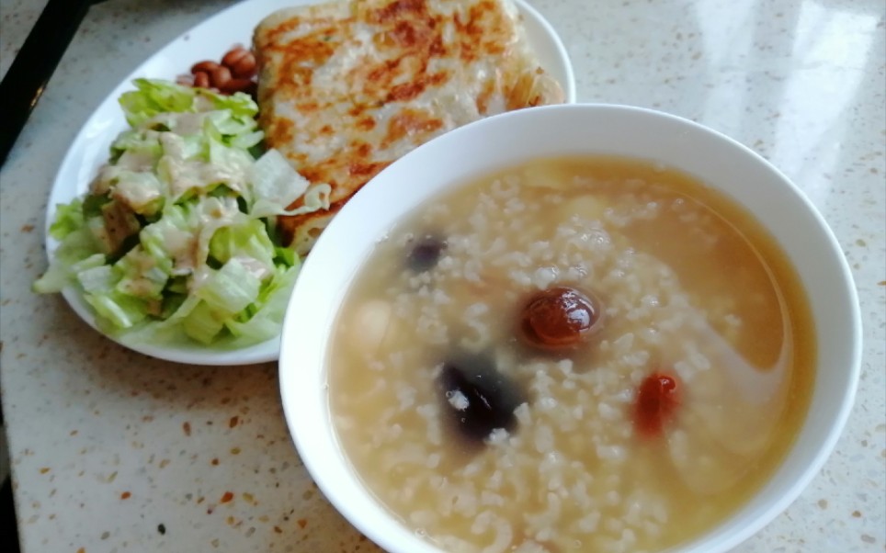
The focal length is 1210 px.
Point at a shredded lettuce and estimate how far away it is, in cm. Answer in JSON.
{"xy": [184, 225], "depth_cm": 49.3}
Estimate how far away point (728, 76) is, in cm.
52.4
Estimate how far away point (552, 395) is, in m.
0.363
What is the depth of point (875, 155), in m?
0.483
